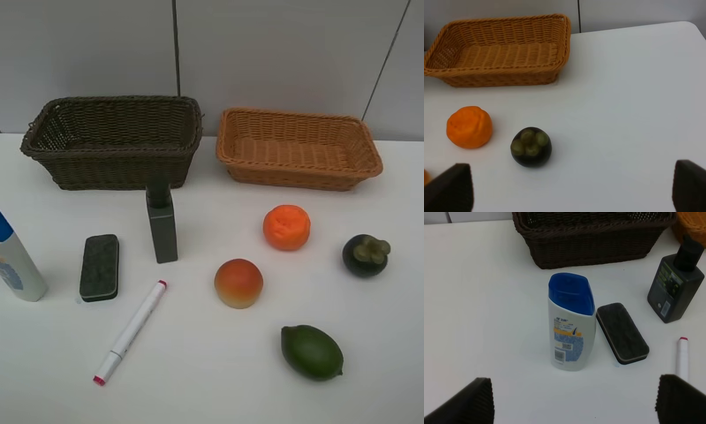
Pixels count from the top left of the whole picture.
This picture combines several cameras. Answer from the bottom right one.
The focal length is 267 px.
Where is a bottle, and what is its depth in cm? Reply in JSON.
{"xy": [570, 322], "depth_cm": 30.4}
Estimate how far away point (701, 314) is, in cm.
47.5
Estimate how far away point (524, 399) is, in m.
0.373
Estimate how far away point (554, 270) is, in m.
0.534
